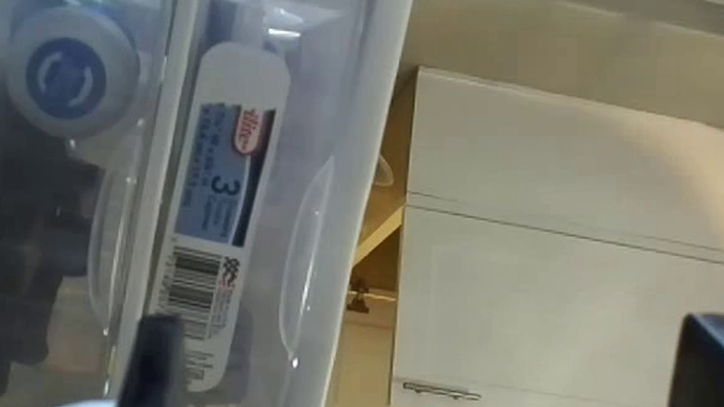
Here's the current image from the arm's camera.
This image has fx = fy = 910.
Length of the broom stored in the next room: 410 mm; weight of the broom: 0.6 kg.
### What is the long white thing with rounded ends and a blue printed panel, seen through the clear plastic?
It looks like a packaged item or its label, with a large number 3 and a red logo printed on it.

### Compute the depth of pixel (608, 100) in camera coordinates. Use m. No need to be exact.
2.0 m

### Camera distance of pixel (462, 287) in m? No need to be exact.
1.8 m

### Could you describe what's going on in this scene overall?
Translucent plastic containers fill the left side, with a printed label and a round white and blue item visible there. On the right are large plain white panels with a thin metal handle near the bottom, and a wooden-looking gap with a small metal fitting sits between. Dark parts, probably the gripper's, poke in at the lower edge and the right.

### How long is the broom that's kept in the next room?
The broom in the next room is 410 mm long.

### Please verify whether the lens is less than 0.5 m from the spot at (391, 56). Reply YES or NO.
YES

### How far apart are the spot at (391, 56) and pixel (452, 277) in real space, point to point in m? No need to be exact.
1.6 m

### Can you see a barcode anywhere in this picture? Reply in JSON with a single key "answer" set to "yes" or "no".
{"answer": "yes"}

